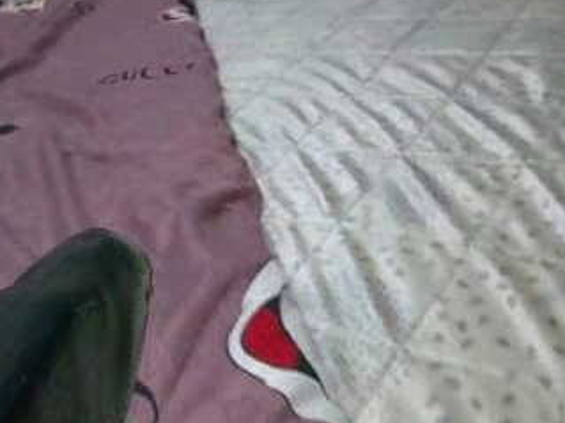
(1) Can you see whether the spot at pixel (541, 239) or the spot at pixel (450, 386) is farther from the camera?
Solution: The spot at pixel (541, 239).
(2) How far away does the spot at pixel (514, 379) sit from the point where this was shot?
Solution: 35.4 centimetres.
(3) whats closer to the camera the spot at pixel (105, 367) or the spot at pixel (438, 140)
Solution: The spot at pixel (105, 367).
